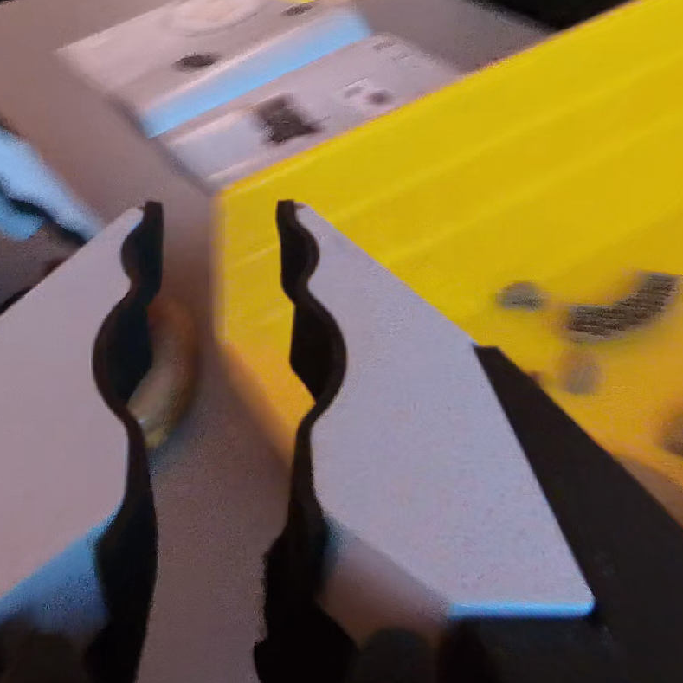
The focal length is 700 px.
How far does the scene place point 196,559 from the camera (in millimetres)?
239

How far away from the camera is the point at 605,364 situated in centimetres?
28.0

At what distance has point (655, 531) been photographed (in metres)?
0.08

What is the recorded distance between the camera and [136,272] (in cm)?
10.6

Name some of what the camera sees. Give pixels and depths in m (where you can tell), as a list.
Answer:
- build (165, 364)
- yellow bin (525, 138): 0.262 m

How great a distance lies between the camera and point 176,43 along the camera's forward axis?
50.0 cm

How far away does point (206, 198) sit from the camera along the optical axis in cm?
37.2

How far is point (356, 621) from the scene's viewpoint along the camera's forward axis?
0.255 feet

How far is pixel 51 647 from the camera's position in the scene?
0.06 metres
